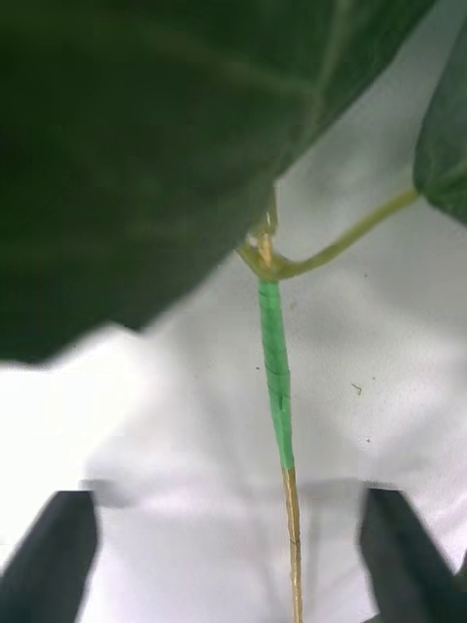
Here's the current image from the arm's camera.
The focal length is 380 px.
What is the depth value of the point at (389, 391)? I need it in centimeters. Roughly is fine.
Roughly 9 cm.

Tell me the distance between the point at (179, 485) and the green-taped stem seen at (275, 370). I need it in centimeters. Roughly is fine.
Roughly 5 cm.

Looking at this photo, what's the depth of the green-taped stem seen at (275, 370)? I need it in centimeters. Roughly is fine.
Roughly 9 cm.

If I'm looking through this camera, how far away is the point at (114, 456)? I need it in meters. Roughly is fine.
Roughly 0.10 m.

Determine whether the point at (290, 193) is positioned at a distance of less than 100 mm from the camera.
Yes.

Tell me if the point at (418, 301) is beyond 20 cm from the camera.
No.

